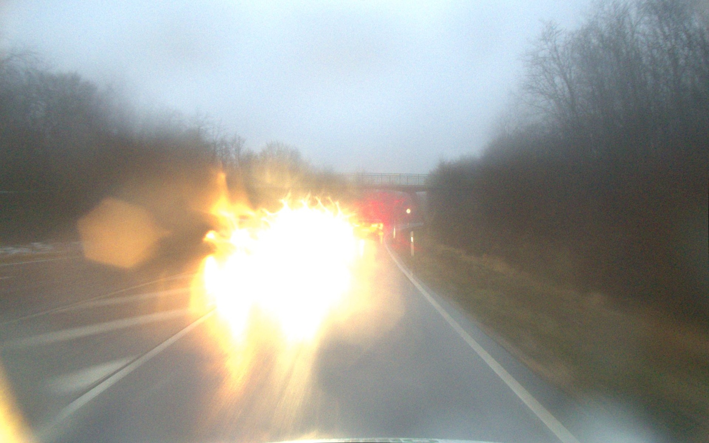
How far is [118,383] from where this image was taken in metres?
5.65

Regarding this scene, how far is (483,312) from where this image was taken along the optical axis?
10271mm

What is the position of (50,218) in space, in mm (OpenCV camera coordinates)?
(-15478, 14, 29813)

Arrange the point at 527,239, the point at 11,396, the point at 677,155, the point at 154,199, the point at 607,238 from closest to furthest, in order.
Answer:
the point at 11,396
the point at 677,155
the point at 607,238
the point at 527,239
the point at 154,199

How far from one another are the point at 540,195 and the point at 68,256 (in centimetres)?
1974

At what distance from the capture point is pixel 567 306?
11.4m

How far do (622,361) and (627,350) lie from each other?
74 centimetres

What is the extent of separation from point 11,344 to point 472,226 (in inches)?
1336

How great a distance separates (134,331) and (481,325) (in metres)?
5.07

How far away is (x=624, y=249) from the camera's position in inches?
653

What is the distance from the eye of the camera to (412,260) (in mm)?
25902

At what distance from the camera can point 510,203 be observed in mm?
28267

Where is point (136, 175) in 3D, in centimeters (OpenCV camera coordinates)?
(-1425, -256, 3805)

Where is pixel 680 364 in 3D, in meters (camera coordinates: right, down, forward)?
(3.34, 1.46, 6.22)

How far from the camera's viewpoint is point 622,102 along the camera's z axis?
89.2ft

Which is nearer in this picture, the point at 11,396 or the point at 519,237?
the point at 11,396

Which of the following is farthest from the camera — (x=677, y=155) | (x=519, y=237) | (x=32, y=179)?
(x=32, y=179)

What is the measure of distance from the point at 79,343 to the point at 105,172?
3049cm

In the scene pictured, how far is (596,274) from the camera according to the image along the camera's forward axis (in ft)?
54.9

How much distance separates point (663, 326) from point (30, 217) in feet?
95.6

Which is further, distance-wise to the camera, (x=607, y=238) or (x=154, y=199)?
(x=154, y=199)

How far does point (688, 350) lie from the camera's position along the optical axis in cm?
758

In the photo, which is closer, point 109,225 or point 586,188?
point 586,188
